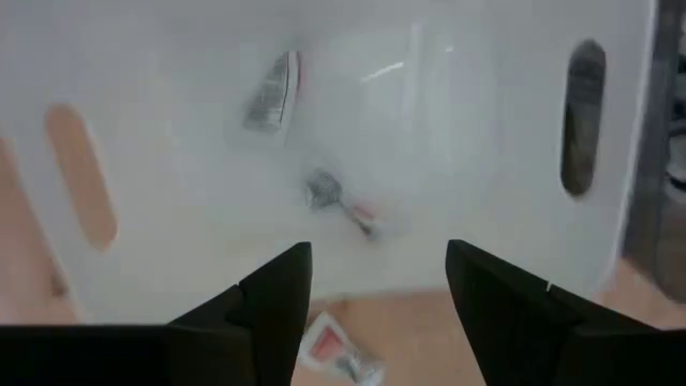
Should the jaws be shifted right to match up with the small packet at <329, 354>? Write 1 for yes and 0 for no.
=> 0
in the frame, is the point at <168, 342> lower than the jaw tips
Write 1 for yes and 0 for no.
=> 1
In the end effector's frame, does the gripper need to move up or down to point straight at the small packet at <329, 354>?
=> down
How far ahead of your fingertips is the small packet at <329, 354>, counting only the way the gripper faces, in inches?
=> 3.2 in
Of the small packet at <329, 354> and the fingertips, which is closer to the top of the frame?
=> the fingertips
